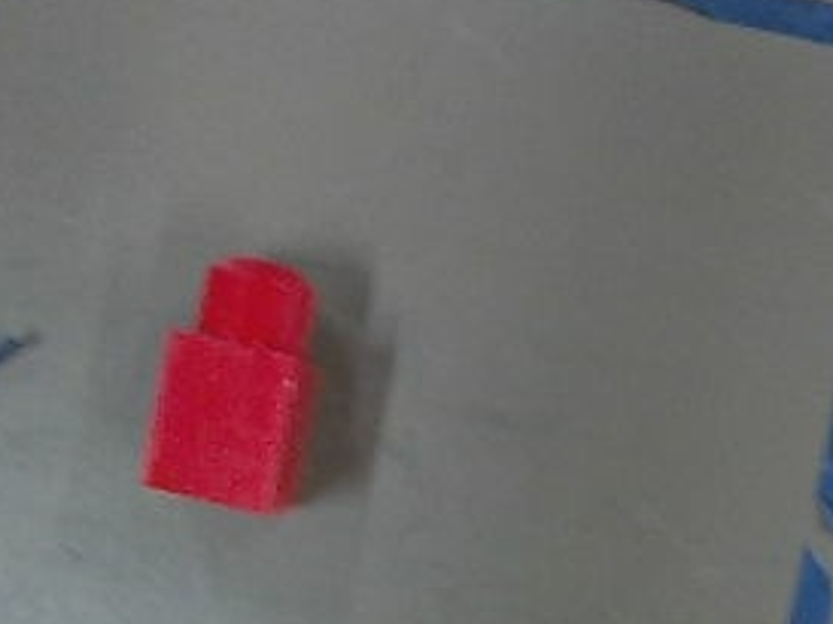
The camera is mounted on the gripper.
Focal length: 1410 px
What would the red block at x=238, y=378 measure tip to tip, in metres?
0.058 metres
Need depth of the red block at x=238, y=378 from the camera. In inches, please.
12.7 inches
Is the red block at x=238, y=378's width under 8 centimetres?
yes
